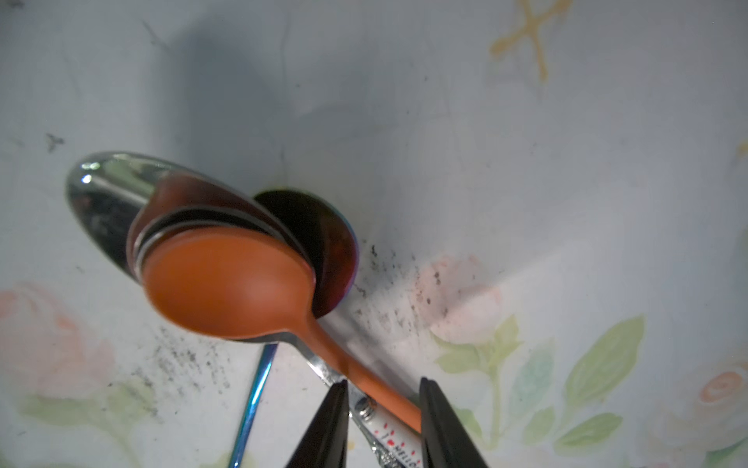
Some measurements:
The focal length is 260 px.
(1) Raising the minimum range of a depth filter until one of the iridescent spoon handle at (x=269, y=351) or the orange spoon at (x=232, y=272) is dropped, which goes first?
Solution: the orange spoon
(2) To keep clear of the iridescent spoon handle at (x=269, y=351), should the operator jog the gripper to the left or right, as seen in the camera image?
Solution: right
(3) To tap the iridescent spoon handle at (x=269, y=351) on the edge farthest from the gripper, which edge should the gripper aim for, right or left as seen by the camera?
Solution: left
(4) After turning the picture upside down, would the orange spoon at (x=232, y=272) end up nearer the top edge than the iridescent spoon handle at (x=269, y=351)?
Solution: no
